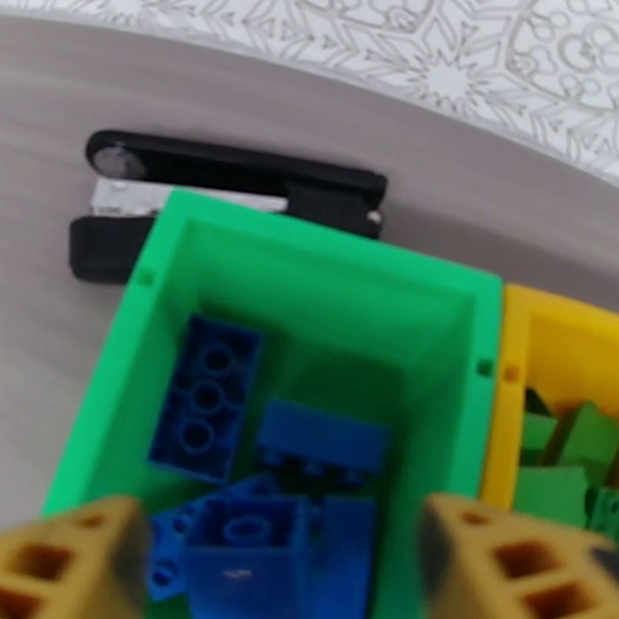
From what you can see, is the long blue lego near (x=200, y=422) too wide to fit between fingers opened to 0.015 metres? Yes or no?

Yes

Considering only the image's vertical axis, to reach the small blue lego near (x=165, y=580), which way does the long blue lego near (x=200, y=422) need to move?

Down

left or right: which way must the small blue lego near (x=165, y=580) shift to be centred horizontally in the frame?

Right

